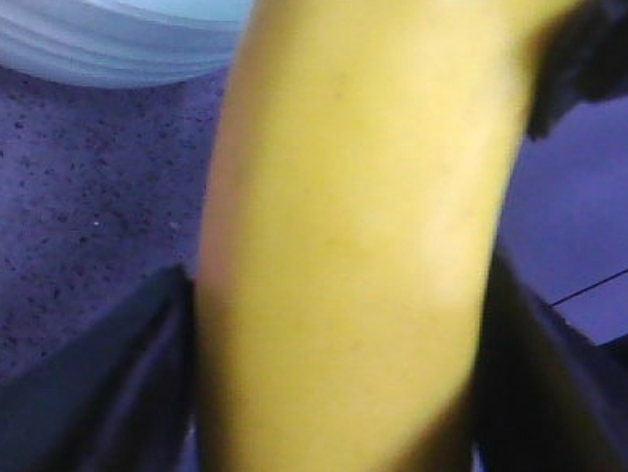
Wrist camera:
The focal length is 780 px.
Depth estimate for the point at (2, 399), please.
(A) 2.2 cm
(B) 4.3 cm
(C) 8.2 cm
(C)
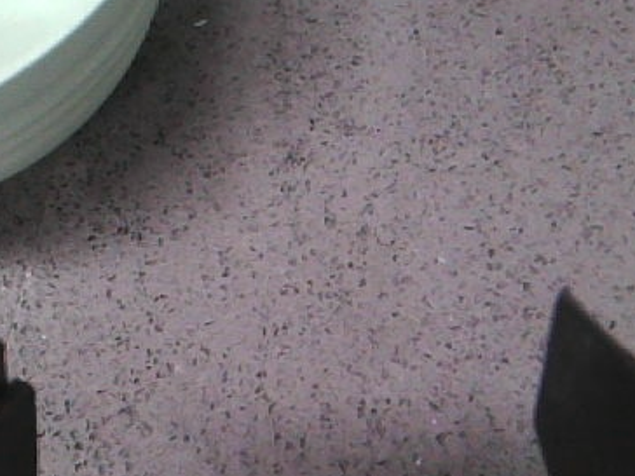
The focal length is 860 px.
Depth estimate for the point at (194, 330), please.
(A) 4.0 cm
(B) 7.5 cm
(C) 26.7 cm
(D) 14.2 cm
(C)
